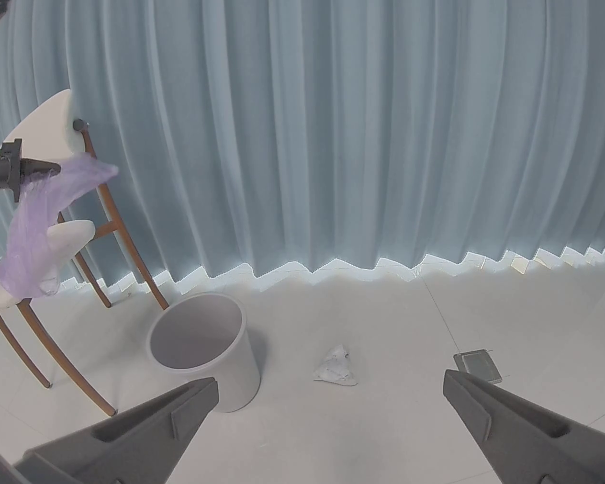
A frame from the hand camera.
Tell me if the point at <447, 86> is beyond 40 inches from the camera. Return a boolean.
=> False
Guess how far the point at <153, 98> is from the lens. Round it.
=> About 68 centimetres
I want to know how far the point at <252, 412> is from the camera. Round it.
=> About 53 centimetres
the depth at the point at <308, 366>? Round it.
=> About 62 centimetres
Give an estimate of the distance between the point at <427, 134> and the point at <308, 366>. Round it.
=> About 76 centimetres
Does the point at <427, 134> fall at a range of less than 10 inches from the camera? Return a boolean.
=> False
